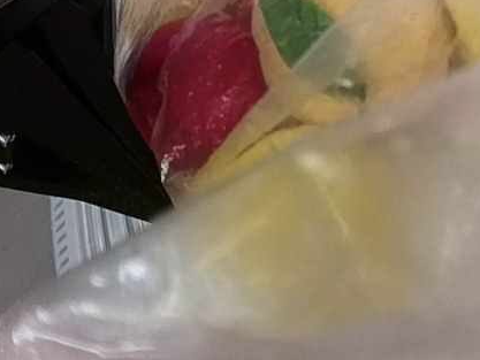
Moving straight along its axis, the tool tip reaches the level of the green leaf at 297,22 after 0.074 m.
